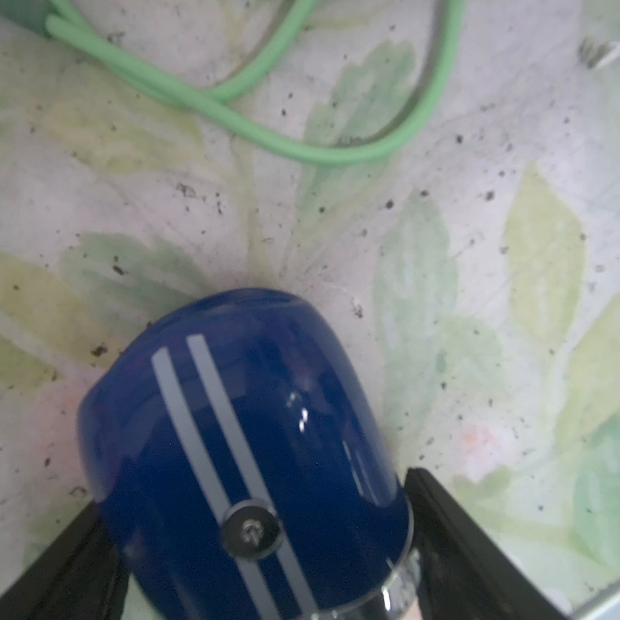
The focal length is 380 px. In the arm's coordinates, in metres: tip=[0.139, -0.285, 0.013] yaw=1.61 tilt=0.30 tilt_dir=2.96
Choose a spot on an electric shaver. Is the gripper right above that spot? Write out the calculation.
Electric shaver: at (244, 456)
Where the gripper would land: (276, 494)
Gap right in the image ≈ -0.007 m
Gap up in the image ≈ 0.027 m
Image right, in the arm's axes = (cos(yaw), sin(yaw)) = (cos(1.61), sin(1.61)) = (-0.039, 0.999)
Image up, in the arm's axes = (-sin(yaw), cos(yaw)) = (-0.999, -0.039)
Move = gap right * image right + gap up * image up = -0.007 * (-0.039, 0.999) + 0.027 * (-0.999, -0.039) = (-0.027, -0.008) m
New position = tip + move = (0.139, -0.285) + (-0.027, -0.008) = (0.112, -0.293) m
Distance to move = sqrt((-0.027)^2 + (-0.008)^2) = 0.028 m
Lined up (within 0.02 m)? 0.028 >= 0.02, so no
